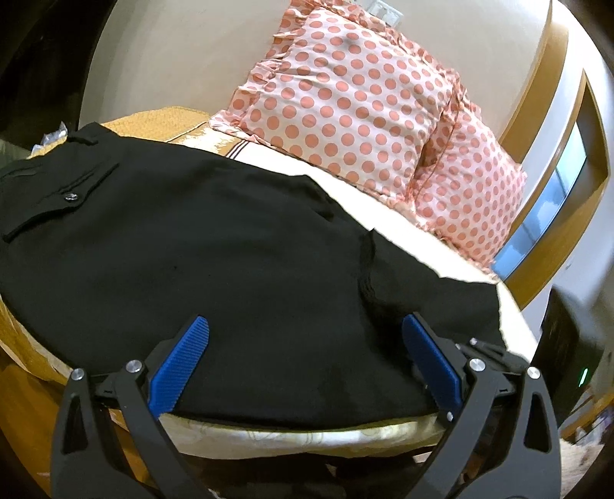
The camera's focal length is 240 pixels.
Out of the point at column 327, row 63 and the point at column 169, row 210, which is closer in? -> point at column 169, row 210
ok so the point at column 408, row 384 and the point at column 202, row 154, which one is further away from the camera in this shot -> point at column 202, row 154
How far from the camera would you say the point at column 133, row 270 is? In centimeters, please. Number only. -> 11.0
